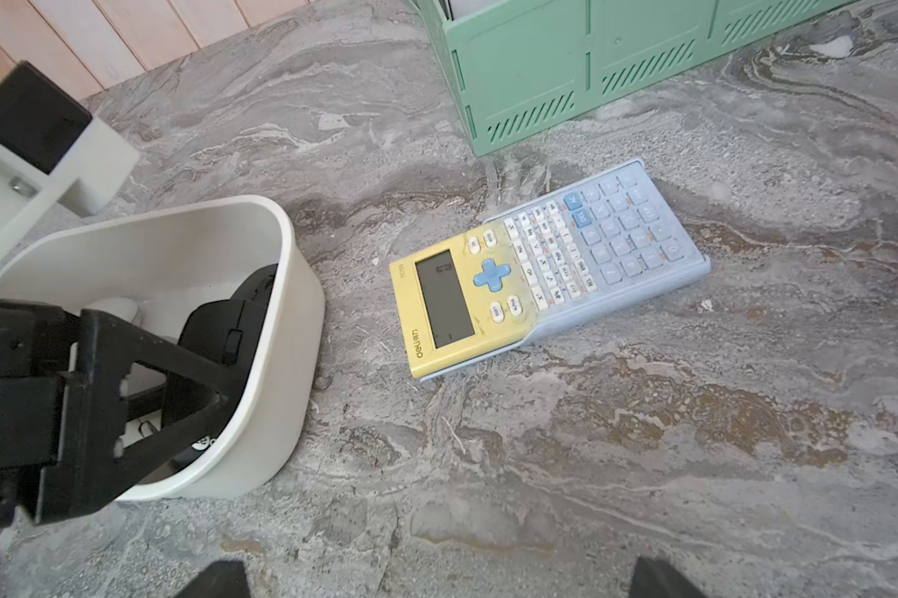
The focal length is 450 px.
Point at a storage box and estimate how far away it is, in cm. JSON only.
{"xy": [636, 13], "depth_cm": 27.4}
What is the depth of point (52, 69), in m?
0.550
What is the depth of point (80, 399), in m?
0.161
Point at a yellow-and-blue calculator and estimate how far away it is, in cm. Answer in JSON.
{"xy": [587, 251], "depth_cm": 25.3}
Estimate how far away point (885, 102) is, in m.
0.260
